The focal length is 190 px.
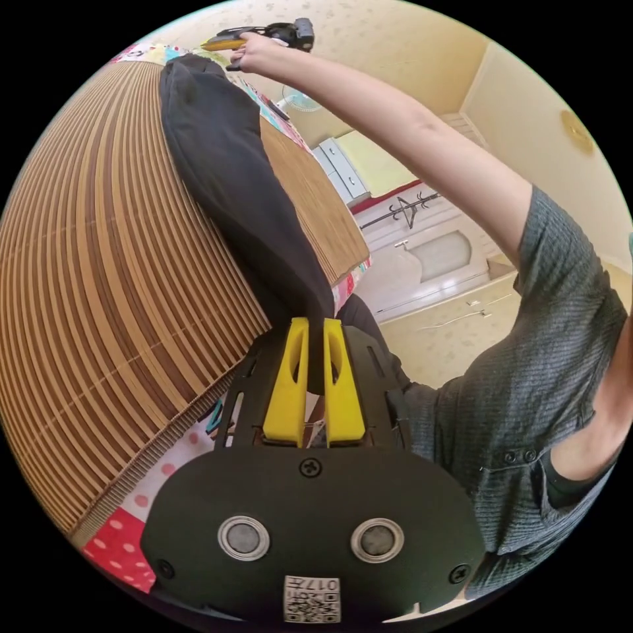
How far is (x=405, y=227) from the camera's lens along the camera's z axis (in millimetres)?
2964

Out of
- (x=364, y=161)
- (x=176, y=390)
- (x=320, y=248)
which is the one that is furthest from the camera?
(x=364, y=161)

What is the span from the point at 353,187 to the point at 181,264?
10.338 ft

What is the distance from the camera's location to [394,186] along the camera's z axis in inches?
93.90

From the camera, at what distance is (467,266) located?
9.370 ft

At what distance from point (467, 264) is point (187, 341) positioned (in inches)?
165.10

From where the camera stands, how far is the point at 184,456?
131 millimetres

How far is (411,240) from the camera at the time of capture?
3.020 metres

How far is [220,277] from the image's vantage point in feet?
0.799

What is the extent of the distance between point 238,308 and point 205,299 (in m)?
0.052

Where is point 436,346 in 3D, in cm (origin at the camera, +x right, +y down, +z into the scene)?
(119.2, 23.1, 168.4)

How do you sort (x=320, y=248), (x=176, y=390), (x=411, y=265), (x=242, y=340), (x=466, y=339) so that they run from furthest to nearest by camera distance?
(x=411, y=265) > (x=466, y=339) > (x=320, y=248) > (x=242, y=340) > (x=176, y=390)

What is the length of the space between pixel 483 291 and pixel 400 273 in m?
1.612

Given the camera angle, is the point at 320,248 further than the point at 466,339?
No

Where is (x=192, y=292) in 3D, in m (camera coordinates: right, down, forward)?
(-0.161, -0.039, 0.199)

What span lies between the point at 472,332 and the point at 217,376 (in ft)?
7.000

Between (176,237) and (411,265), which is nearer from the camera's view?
(176,237)

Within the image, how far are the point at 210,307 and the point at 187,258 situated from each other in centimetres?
7.6

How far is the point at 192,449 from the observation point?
0.469ft

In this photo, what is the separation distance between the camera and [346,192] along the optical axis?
8.303 ft

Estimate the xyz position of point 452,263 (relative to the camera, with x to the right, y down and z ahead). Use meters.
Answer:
(2.544, -1.161, 2.942)

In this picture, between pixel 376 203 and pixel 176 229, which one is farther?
pixel 376 203

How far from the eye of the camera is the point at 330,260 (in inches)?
27.73
